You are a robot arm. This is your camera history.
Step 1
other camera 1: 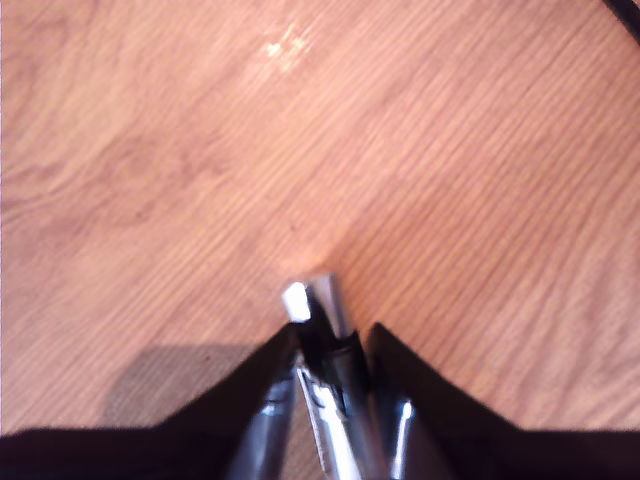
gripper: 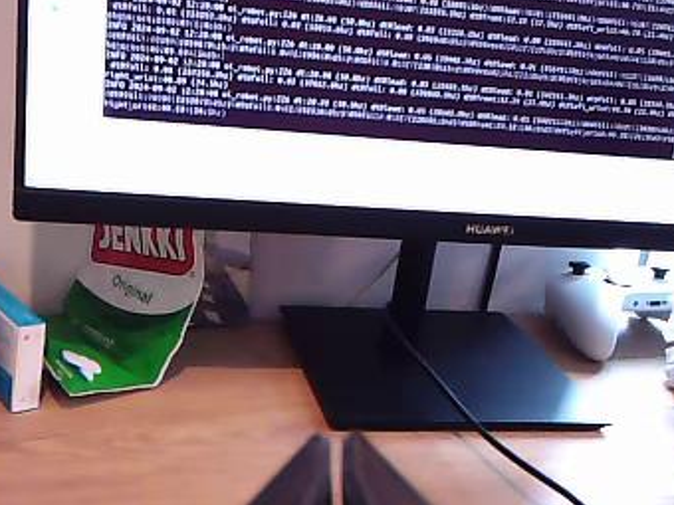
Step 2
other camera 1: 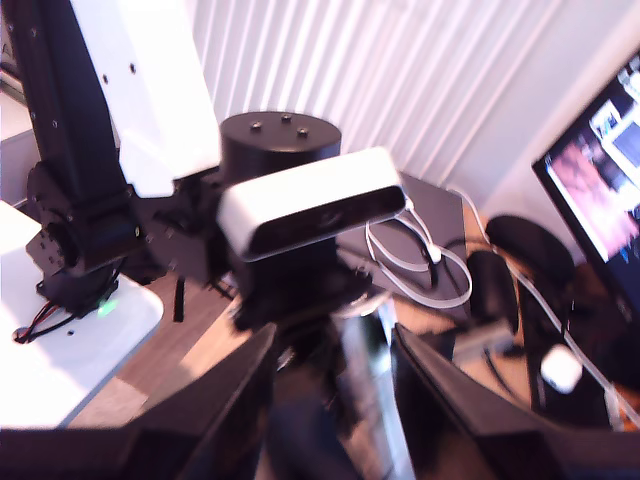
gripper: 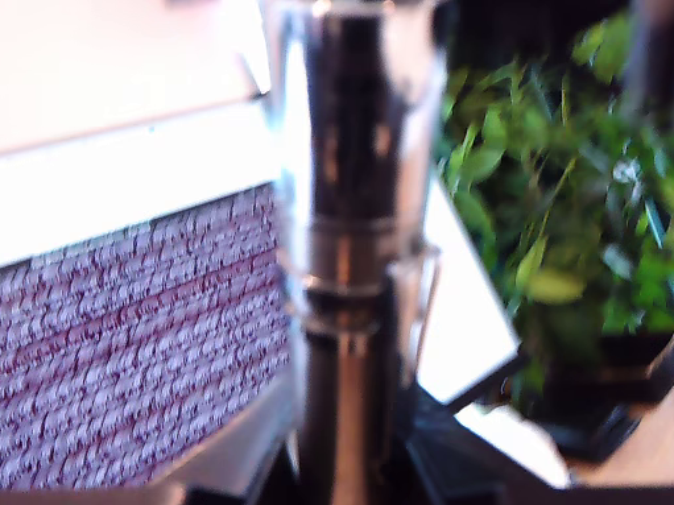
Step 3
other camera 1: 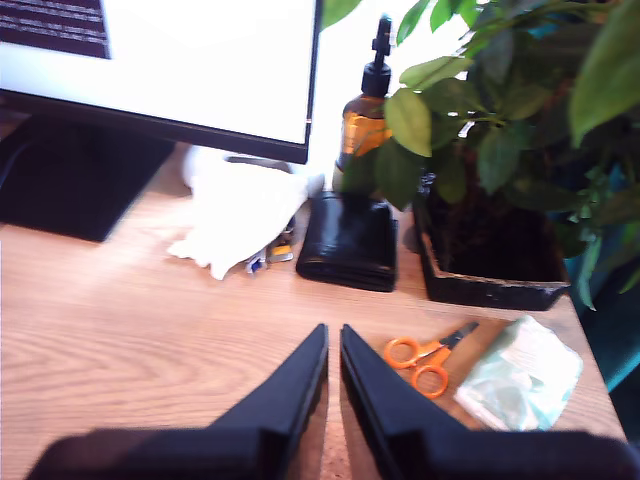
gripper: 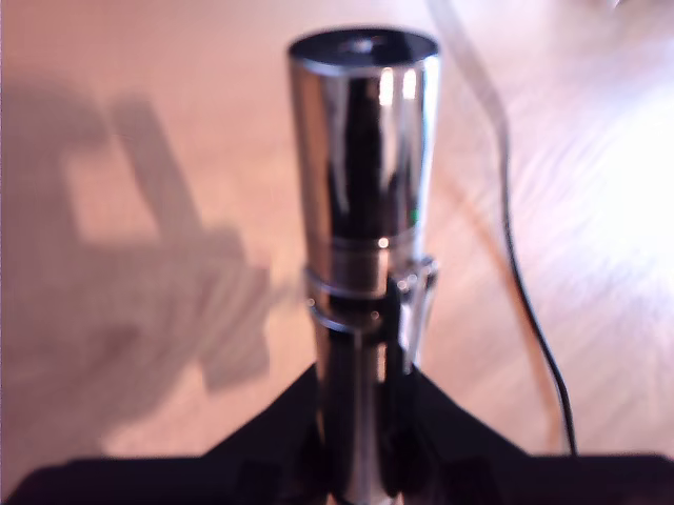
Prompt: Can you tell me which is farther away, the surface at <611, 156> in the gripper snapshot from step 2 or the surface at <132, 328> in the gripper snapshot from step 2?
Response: surface at <611, 156> in the gripper snapshot from step 2

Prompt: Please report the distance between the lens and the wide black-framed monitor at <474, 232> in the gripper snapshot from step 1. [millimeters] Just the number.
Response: 549

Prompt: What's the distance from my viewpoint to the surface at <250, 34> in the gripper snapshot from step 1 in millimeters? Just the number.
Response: 497

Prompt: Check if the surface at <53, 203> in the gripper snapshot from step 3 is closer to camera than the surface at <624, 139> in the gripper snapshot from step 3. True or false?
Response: true

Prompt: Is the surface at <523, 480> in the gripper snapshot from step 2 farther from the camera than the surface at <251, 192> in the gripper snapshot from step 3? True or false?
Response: false

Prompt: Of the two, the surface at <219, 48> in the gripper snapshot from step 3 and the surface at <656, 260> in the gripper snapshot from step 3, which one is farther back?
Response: surface at <656, 260> in the gripper snapshot from step 3

